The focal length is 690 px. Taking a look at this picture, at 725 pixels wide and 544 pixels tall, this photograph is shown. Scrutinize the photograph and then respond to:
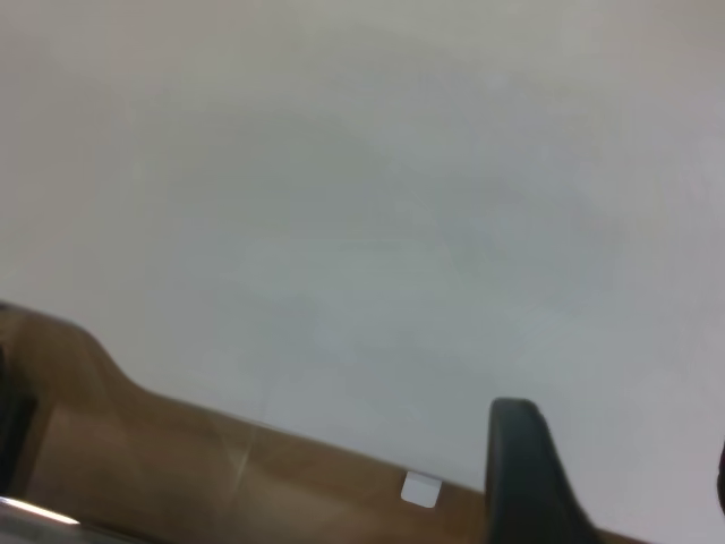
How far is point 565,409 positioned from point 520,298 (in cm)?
7.0

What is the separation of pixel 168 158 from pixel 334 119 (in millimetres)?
110

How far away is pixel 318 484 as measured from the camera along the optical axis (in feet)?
4.16

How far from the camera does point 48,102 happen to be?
1.468ft

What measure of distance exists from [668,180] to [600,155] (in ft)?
0.15

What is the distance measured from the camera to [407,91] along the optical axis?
461 millimetres

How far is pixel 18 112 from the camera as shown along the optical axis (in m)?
0.45

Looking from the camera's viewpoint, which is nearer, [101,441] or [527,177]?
[527,177]

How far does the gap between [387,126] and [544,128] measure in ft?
0.34

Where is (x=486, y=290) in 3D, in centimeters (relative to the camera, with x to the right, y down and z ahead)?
(8.0, 0.8, 42.4)

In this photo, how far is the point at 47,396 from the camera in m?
1.30

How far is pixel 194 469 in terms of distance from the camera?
127.3 cm

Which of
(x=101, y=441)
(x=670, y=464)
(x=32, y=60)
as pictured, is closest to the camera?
(x=670, y=464)

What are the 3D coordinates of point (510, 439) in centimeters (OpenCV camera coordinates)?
(2.4, 2.5, 10.8)

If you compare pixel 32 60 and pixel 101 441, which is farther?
pixel 101 441

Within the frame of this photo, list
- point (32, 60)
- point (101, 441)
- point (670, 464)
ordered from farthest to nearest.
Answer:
point (101, 441) > point (32, 60) > point (670, 464)

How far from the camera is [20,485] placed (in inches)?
49.90

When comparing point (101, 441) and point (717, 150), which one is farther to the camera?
point (101, 441)

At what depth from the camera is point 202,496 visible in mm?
1261

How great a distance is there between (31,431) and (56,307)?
101.1 cm

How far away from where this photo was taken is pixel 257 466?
1274 mm

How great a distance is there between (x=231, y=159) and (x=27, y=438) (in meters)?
1.06

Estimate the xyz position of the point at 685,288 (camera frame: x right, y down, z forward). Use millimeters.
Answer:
(203, 7, 429)
